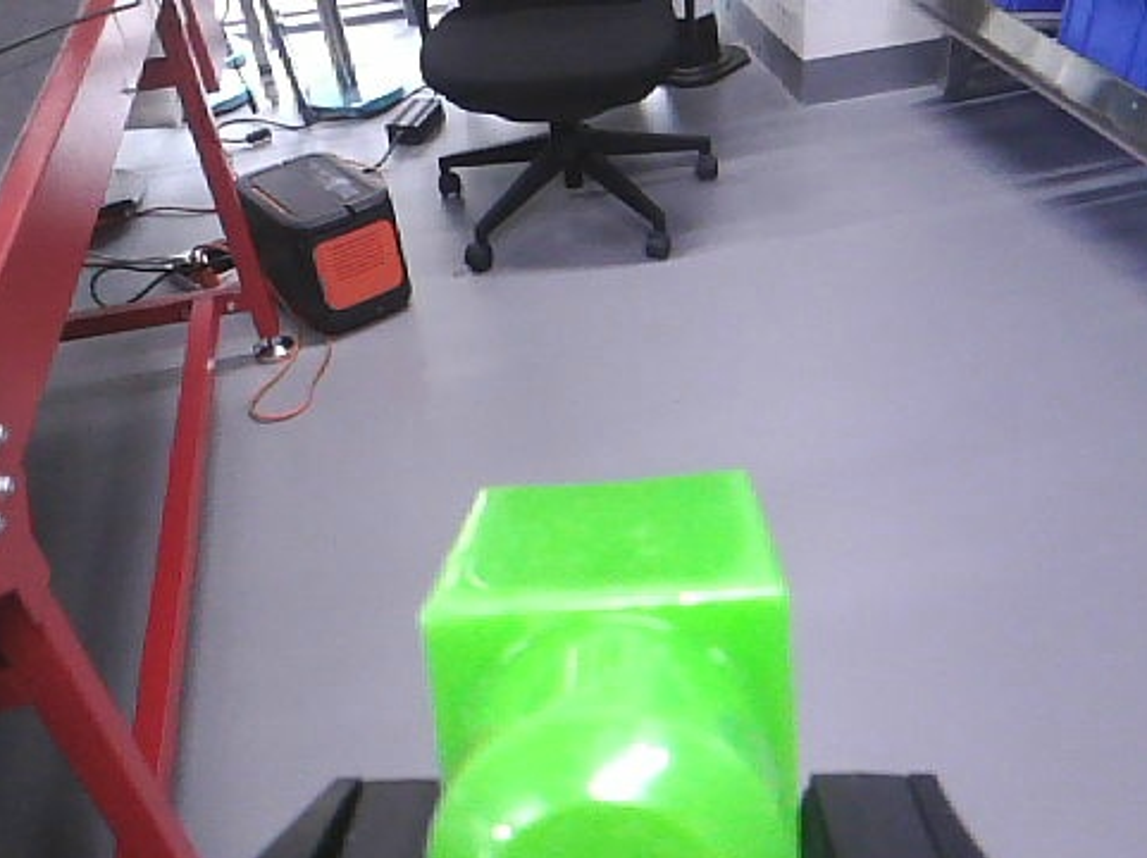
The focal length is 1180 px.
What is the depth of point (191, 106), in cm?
199.3
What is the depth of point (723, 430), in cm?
198.4
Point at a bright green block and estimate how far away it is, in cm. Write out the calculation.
Location: (618, 852)
Endpoints: (438, 813), (794, 806)
Size in the image = √((794 - 438)² + (813 - 806)²) = 356 px
Real size ≈ 2.8 cm
Depth = focal length · real size / size in the image = 1180 · 2.8 / 356 = 9.3 cm
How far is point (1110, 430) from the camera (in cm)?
189.4
